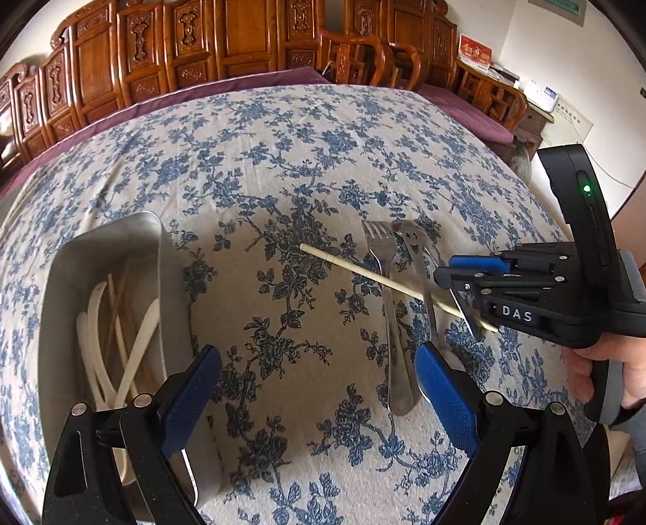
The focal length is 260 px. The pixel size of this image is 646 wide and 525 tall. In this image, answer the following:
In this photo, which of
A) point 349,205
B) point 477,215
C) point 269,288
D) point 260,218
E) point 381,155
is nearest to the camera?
point 269,288

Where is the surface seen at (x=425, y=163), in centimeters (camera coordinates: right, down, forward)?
(14.9, -14.5, 33.4)

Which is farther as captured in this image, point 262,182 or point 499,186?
point 499,186

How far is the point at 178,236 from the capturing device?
0.22 meters

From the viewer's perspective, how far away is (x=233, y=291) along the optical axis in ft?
0.63

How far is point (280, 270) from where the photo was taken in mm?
208

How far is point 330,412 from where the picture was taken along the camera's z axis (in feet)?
0.49

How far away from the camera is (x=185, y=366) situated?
0.14m

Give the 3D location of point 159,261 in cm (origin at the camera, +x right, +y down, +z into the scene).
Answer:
(-10.2, -0.2, 13.7)

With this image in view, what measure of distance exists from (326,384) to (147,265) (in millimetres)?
179

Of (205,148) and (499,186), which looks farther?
(499,186)

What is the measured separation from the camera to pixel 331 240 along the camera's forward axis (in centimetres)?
23.1

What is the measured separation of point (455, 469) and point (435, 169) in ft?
1.16

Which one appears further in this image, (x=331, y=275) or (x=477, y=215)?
(x=477, y=215)

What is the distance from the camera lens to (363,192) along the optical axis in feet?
0.90

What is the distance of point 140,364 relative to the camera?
0.15 metres

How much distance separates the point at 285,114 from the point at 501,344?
1.433 ft

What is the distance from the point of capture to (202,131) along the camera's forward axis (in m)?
0.34

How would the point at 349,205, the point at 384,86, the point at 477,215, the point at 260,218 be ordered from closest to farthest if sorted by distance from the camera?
the point at 260,218, the point at 349,205, the point at 477,215, the point at 384,86

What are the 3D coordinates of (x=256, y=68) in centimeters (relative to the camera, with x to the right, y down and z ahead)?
(-28.3, -85.5, 86.6)

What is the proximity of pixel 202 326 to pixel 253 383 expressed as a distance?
0.188 ft

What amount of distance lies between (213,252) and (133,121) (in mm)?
456

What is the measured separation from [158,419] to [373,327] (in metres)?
0.16
